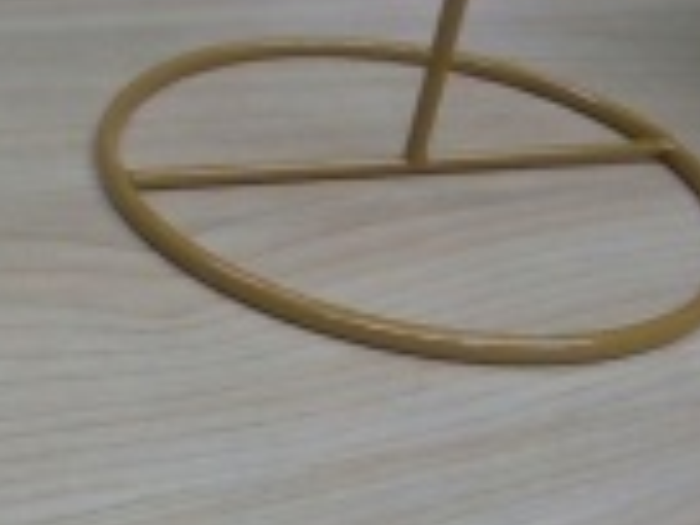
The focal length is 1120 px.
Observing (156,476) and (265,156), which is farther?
(265,156)

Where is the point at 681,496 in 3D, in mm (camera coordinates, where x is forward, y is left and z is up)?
(205, -57, -42)

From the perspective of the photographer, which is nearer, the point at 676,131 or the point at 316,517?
the point at 316,517

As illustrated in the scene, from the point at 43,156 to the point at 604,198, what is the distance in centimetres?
14.2

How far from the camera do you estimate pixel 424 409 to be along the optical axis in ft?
0.698

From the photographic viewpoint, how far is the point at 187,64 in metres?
0.327

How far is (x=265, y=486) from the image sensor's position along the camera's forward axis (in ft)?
0.611

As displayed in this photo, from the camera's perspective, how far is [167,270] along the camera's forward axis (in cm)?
23.8

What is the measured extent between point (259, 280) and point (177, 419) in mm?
45

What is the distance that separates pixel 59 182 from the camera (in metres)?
0.263

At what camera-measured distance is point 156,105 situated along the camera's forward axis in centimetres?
30.8

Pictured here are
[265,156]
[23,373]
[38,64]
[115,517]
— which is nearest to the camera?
[115,517]

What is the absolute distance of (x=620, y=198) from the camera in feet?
0.993

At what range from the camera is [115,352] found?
8.26 inches

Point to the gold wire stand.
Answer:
[424,198]

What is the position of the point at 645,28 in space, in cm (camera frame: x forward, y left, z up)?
(42.9, -10.2, 8.2)

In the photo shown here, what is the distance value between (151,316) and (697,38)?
0.272 meters
